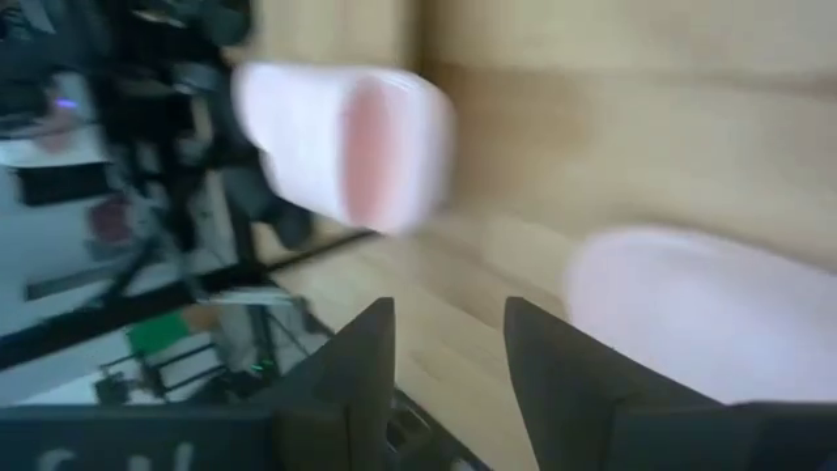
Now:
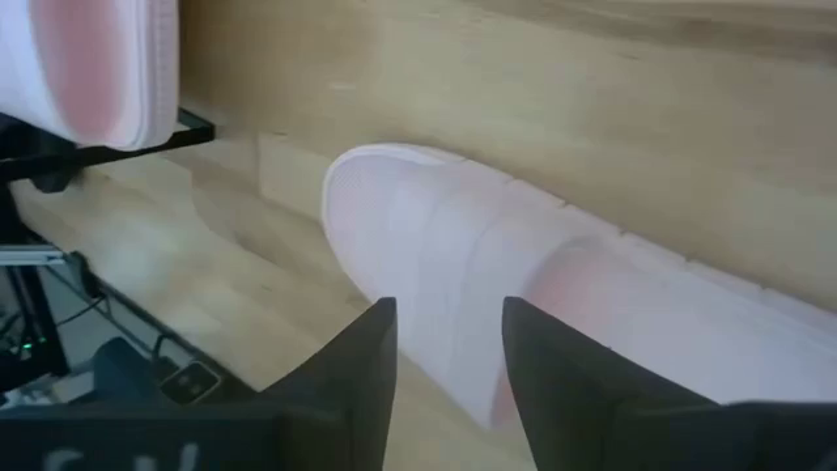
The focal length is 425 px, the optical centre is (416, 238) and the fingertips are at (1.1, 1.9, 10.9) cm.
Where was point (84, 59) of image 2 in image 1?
[370, 167]
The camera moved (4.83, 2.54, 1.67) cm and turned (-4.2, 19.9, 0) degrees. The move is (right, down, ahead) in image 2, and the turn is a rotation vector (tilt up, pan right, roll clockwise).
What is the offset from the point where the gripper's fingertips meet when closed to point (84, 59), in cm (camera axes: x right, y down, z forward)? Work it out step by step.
In image 1: (370, 167)
Lens distortion: small
Corrected for the turn = (370, 167) rotated by (4.2, -19.9, 0) degrees = (206, 125)
Shift in x = 206 - 84 = 122 px
Pixels from centre = 206 - 416 = -210 px
Depth = (focal length * move right - pixels from centre * move ahead) / shift = (425 * 4.83 - (-210) * 1.67) / 122 = (2052.75 - (-350.7)) / 122 = 2403.45 / 122 = 19.7 cm
Right of the camera ~ -15.6 cm
Down from the camera ~ -8.4 cm
Offset = (right, down, depth) - fingertips = (-15.6, -8.4, 19.7) - (1.1, 1.9, 10.9) = (-16.7, -10.3, 8.8) cm
If I closed now, would that point be between the fingertips? no
